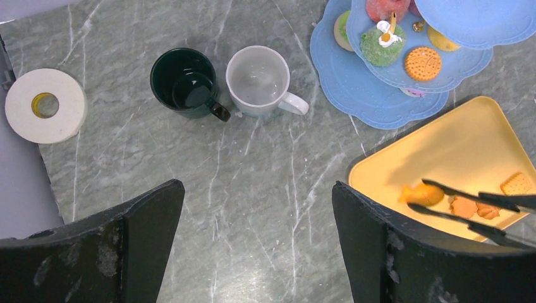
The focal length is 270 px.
Would a block dropped immediately to the image-right of the dark green mug at (183, 74) crowd the space between the dark green mug at (183, 74) and the orange biscuit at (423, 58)? Answer: yes
Which way should I push the dark green mug at (183, 74) to get it closer to the orange biscuit: right or left, from the camera's view? Answer: right
